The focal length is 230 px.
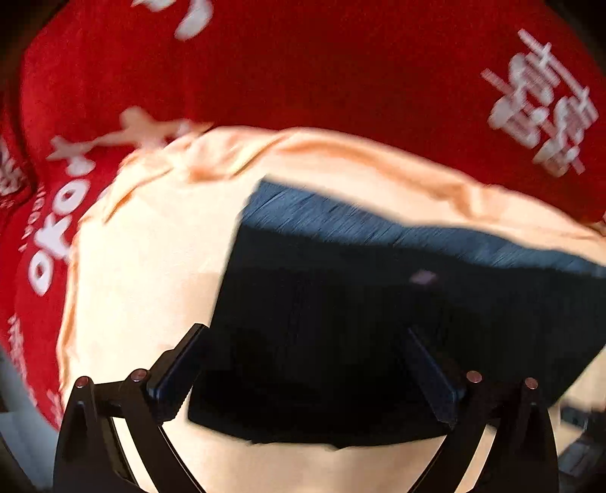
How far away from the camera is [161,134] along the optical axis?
190 millimetres

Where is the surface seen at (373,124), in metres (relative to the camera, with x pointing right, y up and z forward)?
(0.061, 0.119, 0.178)

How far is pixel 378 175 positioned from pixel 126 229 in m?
0.247

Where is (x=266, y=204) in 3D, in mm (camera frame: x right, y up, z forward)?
(-28, 40, 170)

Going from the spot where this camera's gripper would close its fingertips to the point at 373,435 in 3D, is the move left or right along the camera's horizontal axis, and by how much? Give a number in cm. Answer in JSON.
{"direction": "right", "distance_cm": 4.9}

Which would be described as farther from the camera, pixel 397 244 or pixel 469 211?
pixel 469 211

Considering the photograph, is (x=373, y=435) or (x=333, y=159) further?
(x=333, y=159)

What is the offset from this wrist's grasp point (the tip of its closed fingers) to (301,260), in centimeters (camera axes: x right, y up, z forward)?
(-0.2, 3.4, 2.1)

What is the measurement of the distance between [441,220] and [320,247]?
0.437ft

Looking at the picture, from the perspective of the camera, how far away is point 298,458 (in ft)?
0.429

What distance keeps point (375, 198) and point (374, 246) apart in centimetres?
6.2

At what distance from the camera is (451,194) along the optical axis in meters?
0.207

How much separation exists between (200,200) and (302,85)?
0.423 feet

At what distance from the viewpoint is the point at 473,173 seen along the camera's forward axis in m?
0.199

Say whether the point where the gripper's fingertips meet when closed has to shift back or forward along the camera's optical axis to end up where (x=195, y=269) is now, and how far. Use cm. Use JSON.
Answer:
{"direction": "forward", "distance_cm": 4.0}

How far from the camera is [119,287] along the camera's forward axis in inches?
6.40

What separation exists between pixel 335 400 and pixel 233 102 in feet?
0.787

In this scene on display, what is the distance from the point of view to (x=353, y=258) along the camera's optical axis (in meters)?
0.152

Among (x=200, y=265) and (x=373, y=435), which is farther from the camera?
(x=200, y=265)

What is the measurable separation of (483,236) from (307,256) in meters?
0.153

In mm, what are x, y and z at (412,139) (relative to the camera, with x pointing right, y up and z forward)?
(101, 112, 183)

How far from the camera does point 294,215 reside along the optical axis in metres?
0.160

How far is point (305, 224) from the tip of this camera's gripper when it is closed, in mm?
63

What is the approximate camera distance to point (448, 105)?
142 mm

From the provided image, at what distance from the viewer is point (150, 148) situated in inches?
7.73
